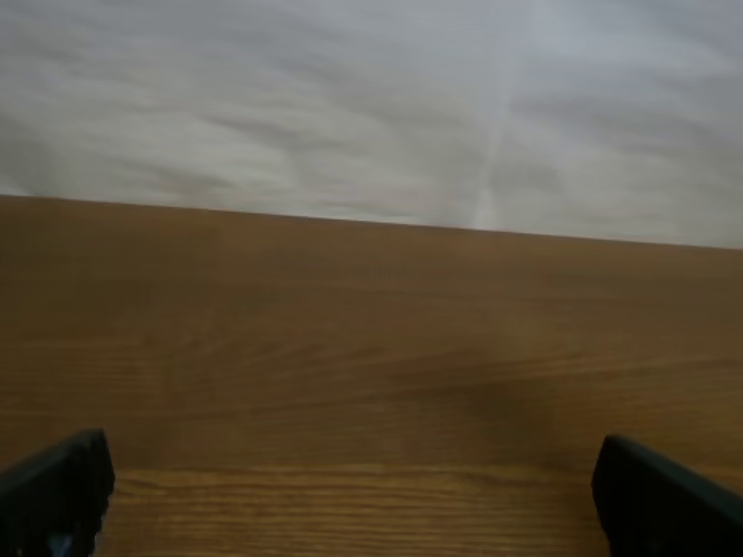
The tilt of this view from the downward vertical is 61°.
